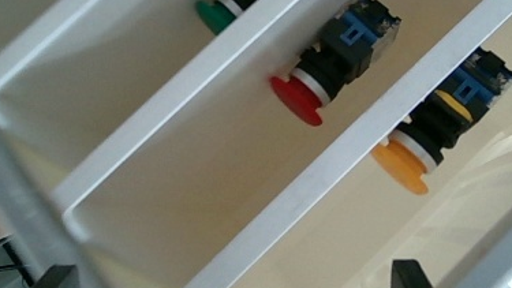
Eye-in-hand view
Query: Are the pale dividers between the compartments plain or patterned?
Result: Plain
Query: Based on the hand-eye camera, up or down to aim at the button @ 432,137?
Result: up
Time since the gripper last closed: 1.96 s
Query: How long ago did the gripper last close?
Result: The gripper last closed 1.96 s ago.
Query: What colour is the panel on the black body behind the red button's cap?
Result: Blue
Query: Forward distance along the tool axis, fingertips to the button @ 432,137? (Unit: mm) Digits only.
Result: 104
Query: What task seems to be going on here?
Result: Sorting push buttons into compartments
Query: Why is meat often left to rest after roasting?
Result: Resting lets the juices settle back into the meat so that fewer run out when it is cut.
